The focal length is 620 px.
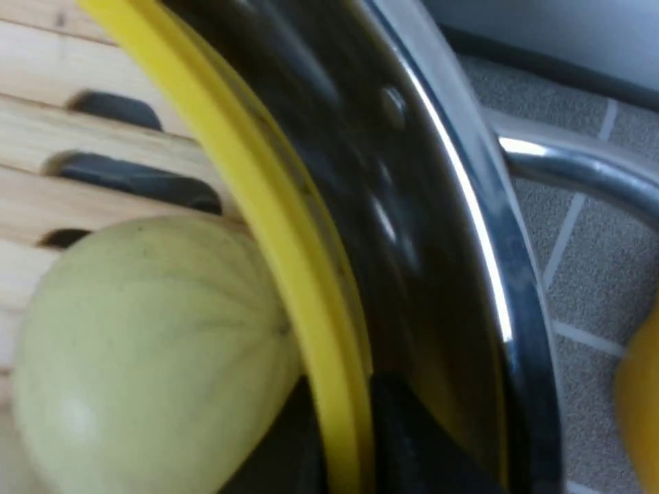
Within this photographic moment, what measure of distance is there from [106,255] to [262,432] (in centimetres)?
3.9

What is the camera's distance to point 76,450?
0.097 m

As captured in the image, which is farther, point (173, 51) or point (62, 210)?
point (62, 210)

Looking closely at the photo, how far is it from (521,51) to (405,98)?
0.278 ft

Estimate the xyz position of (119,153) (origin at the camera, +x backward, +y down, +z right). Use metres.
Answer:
(-0.125, -0.019, -0.042)

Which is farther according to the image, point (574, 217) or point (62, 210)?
point (574, 217)

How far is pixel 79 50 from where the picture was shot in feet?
0.393

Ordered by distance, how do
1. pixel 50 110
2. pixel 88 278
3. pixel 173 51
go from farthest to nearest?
pixel 50 110, pixel 88 278, pixel 173 51

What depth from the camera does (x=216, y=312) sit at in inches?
3.99

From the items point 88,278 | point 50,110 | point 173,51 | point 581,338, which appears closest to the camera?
point 173,51

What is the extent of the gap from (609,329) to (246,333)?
4.22 inches

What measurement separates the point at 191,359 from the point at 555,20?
130 millimetres

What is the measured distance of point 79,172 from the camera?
12.9cm

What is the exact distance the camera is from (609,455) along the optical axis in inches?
6.42

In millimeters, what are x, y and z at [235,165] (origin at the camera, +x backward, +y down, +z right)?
(-82, -11, -12)

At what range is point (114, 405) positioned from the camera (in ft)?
0.319

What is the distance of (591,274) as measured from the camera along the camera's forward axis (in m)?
0.164

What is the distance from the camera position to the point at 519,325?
91 millimetres

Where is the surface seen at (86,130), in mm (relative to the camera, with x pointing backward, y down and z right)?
(-125, -23, -48)

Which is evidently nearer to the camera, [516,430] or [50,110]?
[516,430]

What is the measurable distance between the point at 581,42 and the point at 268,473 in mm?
140

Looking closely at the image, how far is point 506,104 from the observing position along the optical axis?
0.545 feet

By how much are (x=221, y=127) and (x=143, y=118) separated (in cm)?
5.2
